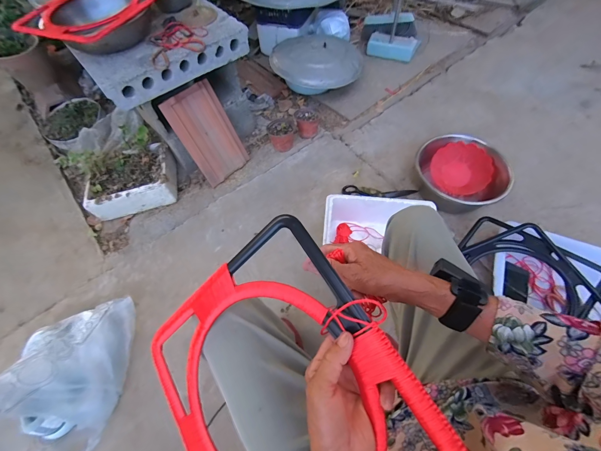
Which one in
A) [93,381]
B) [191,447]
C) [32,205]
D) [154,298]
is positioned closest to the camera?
[191,447]

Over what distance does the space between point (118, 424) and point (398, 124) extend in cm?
146.2

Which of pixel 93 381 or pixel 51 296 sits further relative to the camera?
pixel 51 296

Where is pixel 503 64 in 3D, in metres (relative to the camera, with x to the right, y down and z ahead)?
(1.066, -0.845, 1.453)

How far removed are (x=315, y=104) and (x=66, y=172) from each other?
118.6 cm

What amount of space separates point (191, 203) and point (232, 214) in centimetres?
19.2

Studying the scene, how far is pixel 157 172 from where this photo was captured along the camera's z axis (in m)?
1.051

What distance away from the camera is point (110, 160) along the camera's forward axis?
1086 millimetres

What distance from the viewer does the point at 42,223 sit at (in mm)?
1060

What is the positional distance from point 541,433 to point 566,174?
4.213 ft

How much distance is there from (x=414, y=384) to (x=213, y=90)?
1.101 m

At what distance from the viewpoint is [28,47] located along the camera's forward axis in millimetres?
1323

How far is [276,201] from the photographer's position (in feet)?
3.476

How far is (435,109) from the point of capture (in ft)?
4.510

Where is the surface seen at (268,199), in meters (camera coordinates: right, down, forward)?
(-0.124, -0.098, 1.061)

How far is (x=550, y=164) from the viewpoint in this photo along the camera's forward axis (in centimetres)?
114.7

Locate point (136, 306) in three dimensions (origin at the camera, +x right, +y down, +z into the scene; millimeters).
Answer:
(-511, 252, 860)

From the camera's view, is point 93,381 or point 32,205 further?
point 32,205

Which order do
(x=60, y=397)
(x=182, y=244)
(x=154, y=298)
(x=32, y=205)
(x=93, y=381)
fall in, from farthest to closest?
(x=32, y=205) → (x=182, y=244) → (x=154, y=298) → (x=93, y=381) → (x=60, y=397)

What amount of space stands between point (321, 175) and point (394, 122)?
476mm

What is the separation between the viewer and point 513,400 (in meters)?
0.333

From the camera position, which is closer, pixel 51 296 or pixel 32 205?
pixel 51 296

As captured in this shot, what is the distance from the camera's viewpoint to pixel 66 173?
3.928 feet
